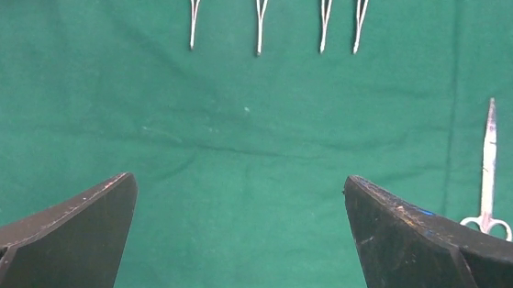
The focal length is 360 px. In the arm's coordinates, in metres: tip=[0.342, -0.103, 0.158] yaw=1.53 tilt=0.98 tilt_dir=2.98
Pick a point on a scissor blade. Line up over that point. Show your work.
Scissor blade: pixel (489, 156)
Going straight down, the gripper lands at: (211, 178)
Offset right in the image: about 0.247 m
Offset up in the image: about 0.021 m
Image right, in the arm's axes = (cos(yaw), sin(yaw)) = (cos(1.53), sin(1.53)) = (0.041, 0.999)
Image up, in the arm's axes = (-sin(yaw), cos(yaw)) = (-0.999, 0.041)
Move = offset right * image right + offset up * image up = 0.247 * (0.041, 0.999) + 0.021 * (-0.999, 0.041) = (-0.011, 0.248) m
Target = tip + move = (0.342, -0.103) + (-0.011, 0.248) = (0.331, 0.145) m
Length of the move = sqrt((-0.011)^2 + 0.248^2) = 0.248 m
Lined up already (within 0.02 m)? 0.248 >= 0.02, so no
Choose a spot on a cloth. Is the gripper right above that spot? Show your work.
Cloth: pixel (83, 87)
Going straight down, the gripper lands at: (211, 178)
Offset right in the image: about -0.097 m
Offset up in the image: about 0.067 m
Image right, in the arm's axes = (cos(yaw), sin(yaw)) = (cos(1.53), sin(1.53)) = (0.041, 0.999)
Image up, in the arm's axes = (-sin(yaw), cos(yaw)) = (-0.999, 0.041)
Move = offset right * image right + offset up * image up = -0.097 * (0.041, 0.999) + 0.067 * (-0.999, 0.041) = (-0.071, -0.094) m
Target = tip + move = (0.342, -0.103) + (-0.071, -0.094) = (0.271, -0.197) m
Length of the move = sqrt((-0.071)^2 + (-0.094)^2) = 0.118 m
Lined up (within 0.02 m)? 0.118 >= 0.02, so no
